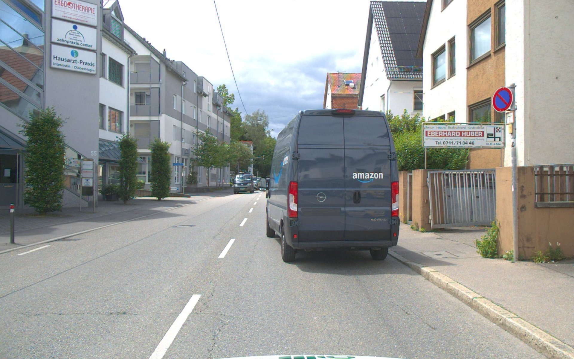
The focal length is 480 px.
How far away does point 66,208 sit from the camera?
21905 millimetres

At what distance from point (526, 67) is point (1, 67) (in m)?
20.1

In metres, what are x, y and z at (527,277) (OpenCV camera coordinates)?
(3.33, 1.36, 6.82)

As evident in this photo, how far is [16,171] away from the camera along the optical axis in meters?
22.4

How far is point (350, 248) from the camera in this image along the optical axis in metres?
9.13

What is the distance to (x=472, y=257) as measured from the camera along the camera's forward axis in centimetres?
906

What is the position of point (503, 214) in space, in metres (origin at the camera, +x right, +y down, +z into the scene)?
(3.89, 0.66, 8.86)

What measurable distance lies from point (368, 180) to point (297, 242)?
159 cm

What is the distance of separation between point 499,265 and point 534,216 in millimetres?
1116

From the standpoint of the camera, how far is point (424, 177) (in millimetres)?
13645

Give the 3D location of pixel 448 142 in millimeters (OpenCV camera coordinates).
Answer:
(4600, -949, 14164)

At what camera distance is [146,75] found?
44.8 metres

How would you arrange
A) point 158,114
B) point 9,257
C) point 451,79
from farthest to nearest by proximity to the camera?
point 158,114 > point 451,79 > point 9,257

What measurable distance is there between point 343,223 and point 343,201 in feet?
1.14

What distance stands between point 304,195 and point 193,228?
301 inches

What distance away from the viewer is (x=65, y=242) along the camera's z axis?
12281 millimetres

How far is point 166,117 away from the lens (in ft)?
147

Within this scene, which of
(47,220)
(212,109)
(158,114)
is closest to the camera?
(47,220)

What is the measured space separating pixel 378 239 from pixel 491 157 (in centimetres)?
935

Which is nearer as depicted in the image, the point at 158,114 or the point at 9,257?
the point at 9,257

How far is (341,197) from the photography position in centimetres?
821

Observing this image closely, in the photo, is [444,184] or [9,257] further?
[444,184]
